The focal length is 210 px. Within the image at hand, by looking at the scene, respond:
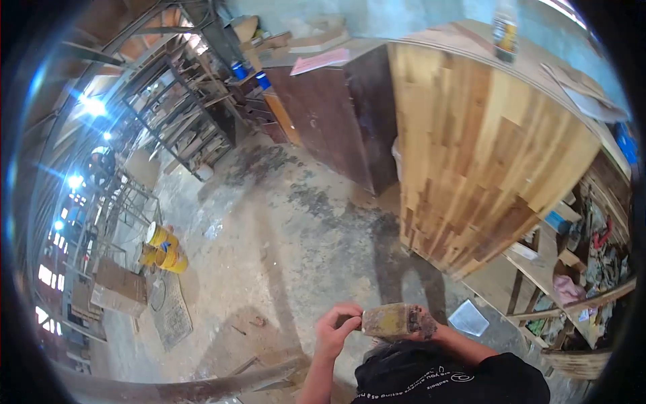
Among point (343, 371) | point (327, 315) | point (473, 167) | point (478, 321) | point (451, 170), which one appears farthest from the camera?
point (343, 371)

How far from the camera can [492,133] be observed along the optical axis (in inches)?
13.52

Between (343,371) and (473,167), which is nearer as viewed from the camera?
(473,167)

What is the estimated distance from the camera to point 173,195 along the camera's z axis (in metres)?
3.31

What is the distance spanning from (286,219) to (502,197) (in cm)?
188.3

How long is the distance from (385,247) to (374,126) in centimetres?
94.2

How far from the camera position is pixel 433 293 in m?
1.32

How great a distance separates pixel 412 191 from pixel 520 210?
0.46m

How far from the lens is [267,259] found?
6.281 feet

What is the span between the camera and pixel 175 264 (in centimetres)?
213.2

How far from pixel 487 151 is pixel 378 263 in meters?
1.30

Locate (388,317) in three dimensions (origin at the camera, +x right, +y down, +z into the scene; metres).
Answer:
(0.101, 0.178, 0.308)

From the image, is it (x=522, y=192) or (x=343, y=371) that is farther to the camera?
(x=343, y=371)

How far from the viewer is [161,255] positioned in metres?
2.04

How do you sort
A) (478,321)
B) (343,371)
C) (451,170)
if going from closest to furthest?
(451,170), (478,321), (343,371)

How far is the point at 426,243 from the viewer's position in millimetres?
1154

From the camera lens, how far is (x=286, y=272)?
5.840 ft

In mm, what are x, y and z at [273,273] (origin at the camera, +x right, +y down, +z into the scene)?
(-527, 581, 1835)

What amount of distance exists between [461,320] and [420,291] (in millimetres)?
429

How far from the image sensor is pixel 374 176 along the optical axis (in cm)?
159.7

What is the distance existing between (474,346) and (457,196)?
1.617 ft

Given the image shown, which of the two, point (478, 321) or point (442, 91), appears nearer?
point (442, 91)

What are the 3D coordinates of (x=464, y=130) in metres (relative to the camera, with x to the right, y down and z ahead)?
(0.342, -0.205, 0.409)
